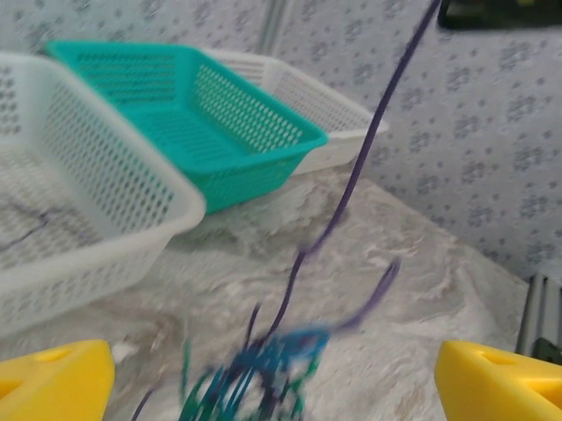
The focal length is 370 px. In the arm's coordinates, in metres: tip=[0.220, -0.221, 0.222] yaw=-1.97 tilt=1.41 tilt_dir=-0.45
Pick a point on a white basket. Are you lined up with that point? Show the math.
White basket: pixel (70, 190)
Going straight down, the gripper lands: below the picture
Gap right in the picture ≈ -0.185 m
Gap up in the picture ≈ 0.307 m
Picture right, in the arm's axes = (cos(yaw), sin(yaw)) = (cos(-1.97), sin(-1.97)) = (-0.389, -0.921)
Picture up, in the arm's axes = (-sin(yaw), cos(yaw)) = (0.921, -0.389)
Move = gap right · picture right + gap up · picture up = -0.185 · (-0.389, -0.921) + 0.307 · (0.921, -0.389) = (0.355, 0.051) m
Goal = tip + move = (0.220, -0.221) + (0.355, 0.051) = (0.575, -0.170) m
Length of the move = √(0.355² + 0.051²) = 0.359 m
Lined up (within 0.02 m)? 0.359 ≥ 0.02, so no
